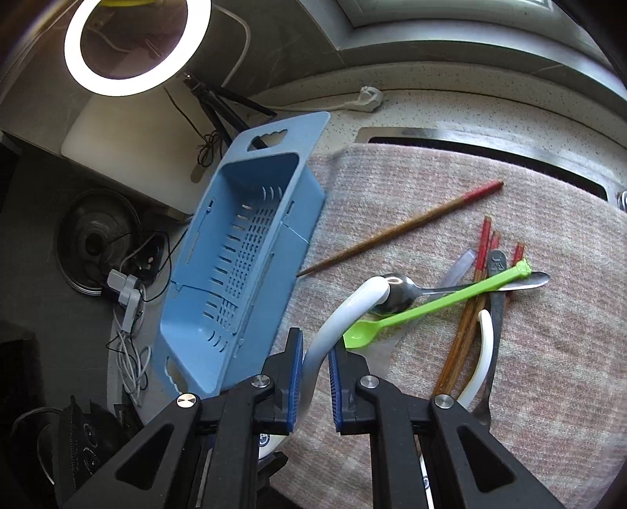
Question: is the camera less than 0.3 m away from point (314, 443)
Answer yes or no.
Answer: Yes.

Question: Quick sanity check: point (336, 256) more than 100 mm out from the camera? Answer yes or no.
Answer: Yes.

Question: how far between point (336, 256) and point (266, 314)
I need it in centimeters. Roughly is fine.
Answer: 9

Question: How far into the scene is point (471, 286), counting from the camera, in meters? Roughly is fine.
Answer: 0.15

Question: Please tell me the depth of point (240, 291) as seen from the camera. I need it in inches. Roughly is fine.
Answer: 12

